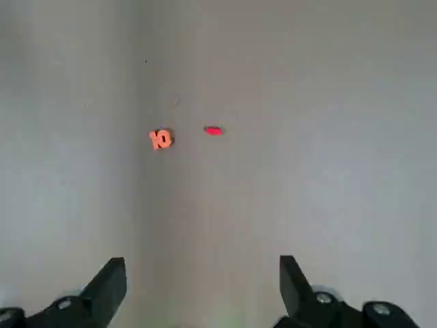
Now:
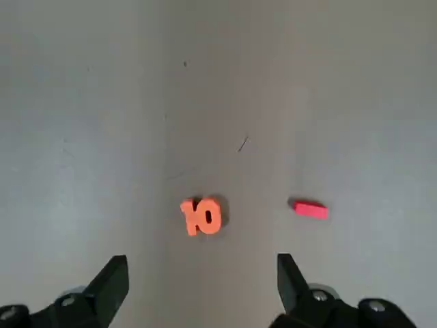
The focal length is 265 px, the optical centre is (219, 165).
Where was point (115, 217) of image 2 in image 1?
[114, 144]
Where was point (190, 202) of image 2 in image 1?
[153, 132]
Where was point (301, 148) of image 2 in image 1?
[206, 100]
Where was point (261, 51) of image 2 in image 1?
[182, 53]
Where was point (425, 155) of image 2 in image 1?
[265, 100]
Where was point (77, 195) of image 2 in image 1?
[93, 134]
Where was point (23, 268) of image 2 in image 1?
[64, 179]
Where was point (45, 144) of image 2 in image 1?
[73, 107]
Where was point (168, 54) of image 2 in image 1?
[136, 56]
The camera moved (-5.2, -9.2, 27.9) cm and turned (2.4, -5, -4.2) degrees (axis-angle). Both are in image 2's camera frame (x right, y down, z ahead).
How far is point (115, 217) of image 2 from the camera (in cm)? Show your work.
In image 1: (114, 144)
Lens distortion: small
Without the rotation = (114, 144) rotated by (-2.4, 5, 4.2) degrees = (142, 149)
Disparity in y = 149 - 217 = -68 px
Pixels from centre = 149 - 165 = -16 px
Depth = (focal length * move down - pixels from centre * move ahead) / disparity = (265 * (-9.2) - (-16) * 27.9) / (-68) = (-2438 - (-446.4)) / (-68) = -1991.6 / (-68) = 29.3 cm
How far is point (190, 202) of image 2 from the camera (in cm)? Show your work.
In image 1: (153, 132)
Lens distortion: small
Without the rotation = (153, 132) rotated by (-2.4, 5, 4.2) degrees = (179, 140)
Disparity in y = 140 - 202 = -62 px
Pixels from centre = 140 - 165 = -25 px
Depth = (focal length * move down - pixels from centre * move ahead) / disparity = (265 * (-9.2) - (-25) * 27.9) / (-62) = (-2438 - (-697.5)) / (-62) = -1740.5 / (-62) = 28.1 cm
